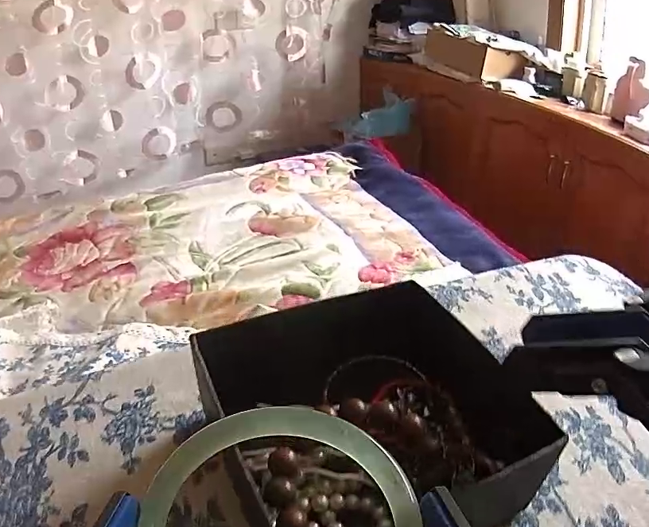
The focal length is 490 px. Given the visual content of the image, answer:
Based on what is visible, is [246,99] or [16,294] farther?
[246,99]

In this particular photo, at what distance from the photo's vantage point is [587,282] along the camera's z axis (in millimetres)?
399

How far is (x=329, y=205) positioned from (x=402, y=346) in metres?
0.940

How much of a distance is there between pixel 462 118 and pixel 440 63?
10.48 inches

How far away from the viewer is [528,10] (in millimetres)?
1744

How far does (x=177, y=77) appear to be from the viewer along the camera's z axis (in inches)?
72.29

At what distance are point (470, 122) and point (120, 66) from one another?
1323 millimetres

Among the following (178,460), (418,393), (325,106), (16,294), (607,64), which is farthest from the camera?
(325,106)

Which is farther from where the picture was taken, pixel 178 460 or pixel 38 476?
pixel 38 476

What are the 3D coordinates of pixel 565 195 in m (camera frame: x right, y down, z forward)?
(0.750, -0.246, 1.400)

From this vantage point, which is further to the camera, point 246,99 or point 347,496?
point 246,99

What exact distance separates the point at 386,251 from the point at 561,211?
2.522ft

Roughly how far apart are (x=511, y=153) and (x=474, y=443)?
1522 millimetres

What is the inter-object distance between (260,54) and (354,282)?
1426 millimetres

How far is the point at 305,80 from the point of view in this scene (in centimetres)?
205.6

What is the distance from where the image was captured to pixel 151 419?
0.249m

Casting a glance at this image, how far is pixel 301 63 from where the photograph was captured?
79.42 inches

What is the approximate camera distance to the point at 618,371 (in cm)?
12.8

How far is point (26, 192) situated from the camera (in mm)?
1711

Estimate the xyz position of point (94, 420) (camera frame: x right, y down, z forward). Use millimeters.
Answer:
(-131, 85, 245)

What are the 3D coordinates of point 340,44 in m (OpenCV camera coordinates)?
(0.090, -1.007, 2.081)

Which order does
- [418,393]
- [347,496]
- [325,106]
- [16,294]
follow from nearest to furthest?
[347,496], [418,393], [16,294], [325,106]

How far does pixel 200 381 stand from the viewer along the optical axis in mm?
220
